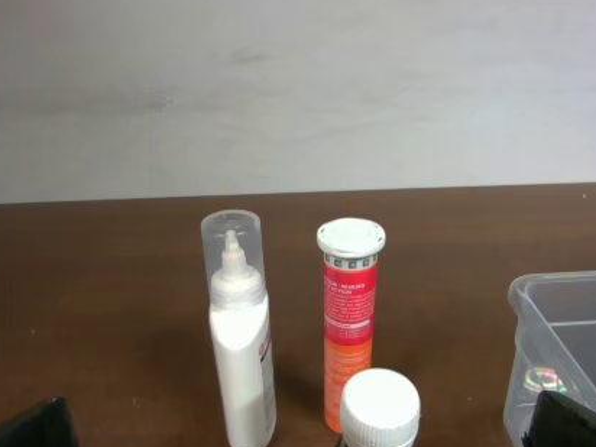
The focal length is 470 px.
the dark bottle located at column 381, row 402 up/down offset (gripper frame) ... down 0.055m
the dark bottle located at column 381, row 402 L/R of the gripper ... right
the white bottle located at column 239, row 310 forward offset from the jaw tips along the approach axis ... 0.134m
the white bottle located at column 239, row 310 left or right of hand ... left
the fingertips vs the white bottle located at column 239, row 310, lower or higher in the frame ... lower
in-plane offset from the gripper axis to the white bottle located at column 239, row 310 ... left 0.034m, then down 0.061m
